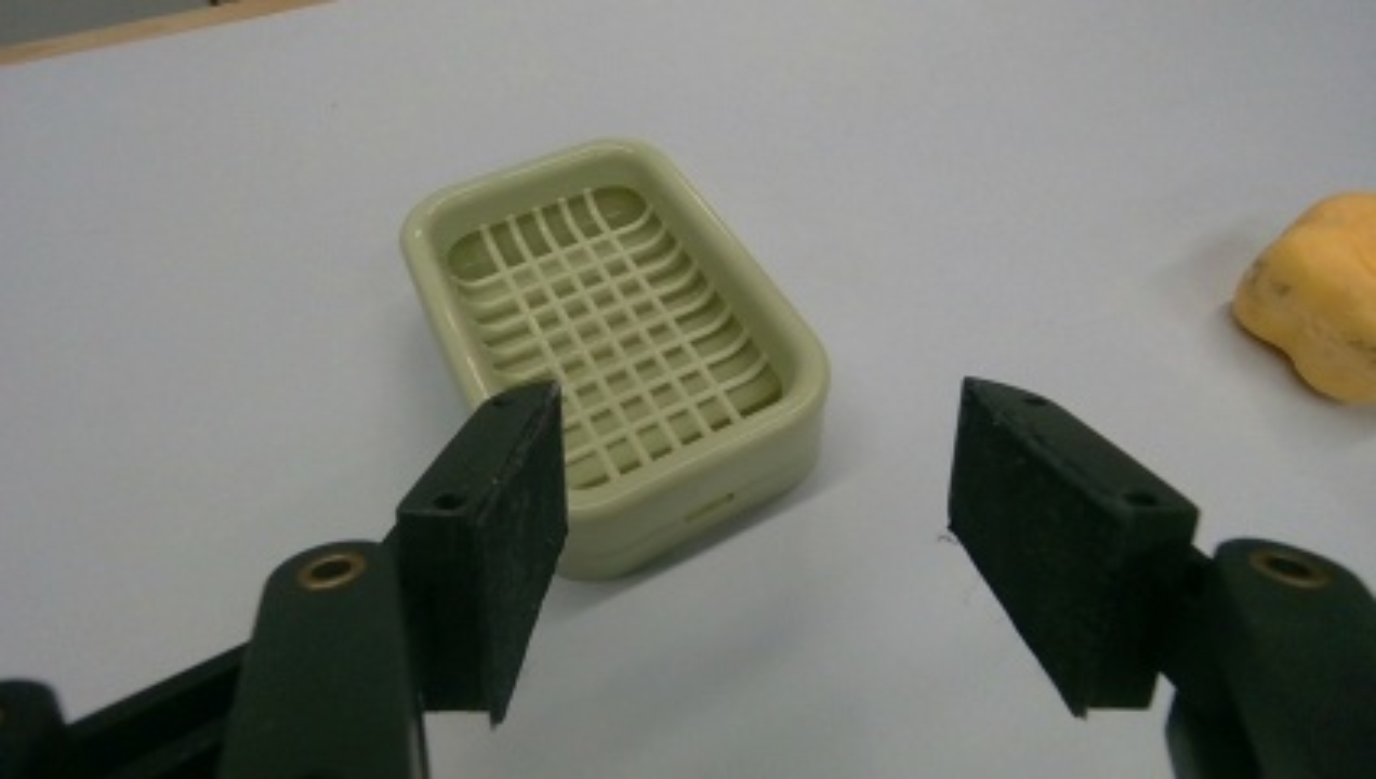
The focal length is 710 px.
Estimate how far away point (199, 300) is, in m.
0.23
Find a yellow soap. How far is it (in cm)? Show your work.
Position in the image: (1306, 287)
Endpoints: (1304, 212), (1304, 381)
Apparent size = 381 - 212 = 169 px
Real size ≈ 5.1 cm
Distance from the camera = focal length × real size / apparent size = 710 × 5.1 / 169 = 21.4 cm
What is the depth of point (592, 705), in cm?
15.9
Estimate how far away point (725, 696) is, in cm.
16.0
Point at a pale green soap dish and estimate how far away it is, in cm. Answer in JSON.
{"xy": [595, 287], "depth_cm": 21.1}
